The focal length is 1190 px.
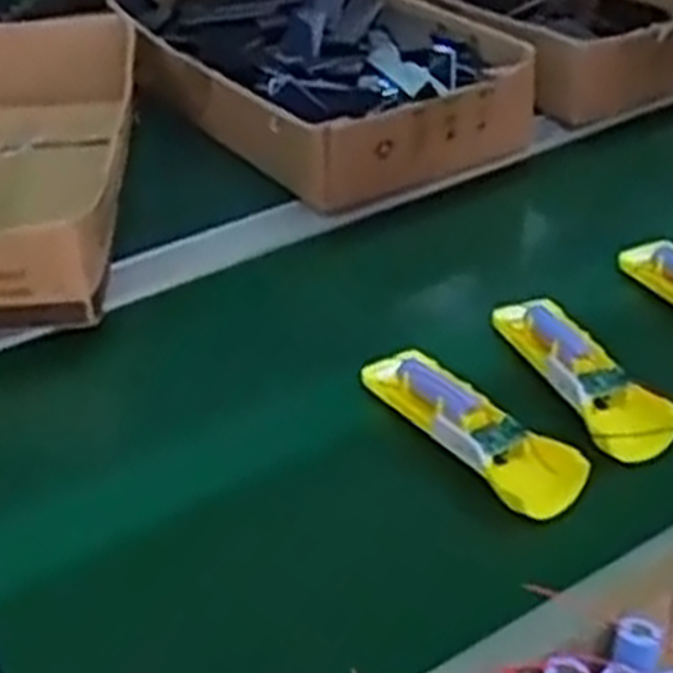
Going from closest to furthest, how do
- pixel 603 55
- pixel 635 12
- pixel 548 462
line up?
pixel 548 462, pixel 603 55, pixel 635 12

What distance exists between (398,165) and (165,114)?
0.884 ft

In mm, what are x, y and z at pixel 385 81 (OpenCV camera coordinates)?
(40, -204, 964)

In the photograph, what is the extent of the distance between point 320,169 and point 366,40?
0.143 m

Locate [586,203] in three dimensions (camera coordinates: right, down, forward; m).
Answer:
(0.225, -0.120, 1.081)

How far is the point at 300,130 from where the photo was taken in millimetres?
898

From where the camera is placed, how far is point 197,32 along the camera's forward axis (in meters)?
1.064

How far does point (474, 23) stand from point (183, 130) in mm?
275

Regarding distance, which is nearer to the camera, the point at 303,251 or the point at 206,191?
the point at 303,251

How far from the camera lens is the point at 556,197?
1.059 m

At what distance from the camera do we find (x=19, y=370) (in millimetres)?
796

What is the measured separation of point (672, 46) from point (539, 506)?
542 mm

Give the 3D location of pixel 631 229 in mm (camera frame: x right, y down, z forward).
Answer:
(274, -99, 1116)

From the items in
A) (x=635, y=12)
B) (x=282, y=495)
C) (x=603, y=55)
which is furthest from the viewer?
(x=635, y=12)

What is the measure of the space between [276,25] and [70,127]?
0.656 feet

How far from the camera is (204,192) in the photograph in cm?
104.0

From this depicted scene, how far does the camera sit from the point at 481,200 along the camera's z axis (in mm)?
1027

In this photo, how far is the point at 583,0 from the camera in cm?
121.9

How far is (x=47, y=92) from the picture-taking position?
3.590 ft

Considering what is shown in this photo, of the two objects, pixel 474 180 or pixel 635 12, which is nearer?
pixel 474 180

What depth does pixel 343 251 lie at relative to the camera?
0.961 metres

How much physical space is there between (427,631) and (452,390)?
18.0 centimetres

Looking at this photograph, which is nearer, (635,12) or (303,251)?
(303,251)
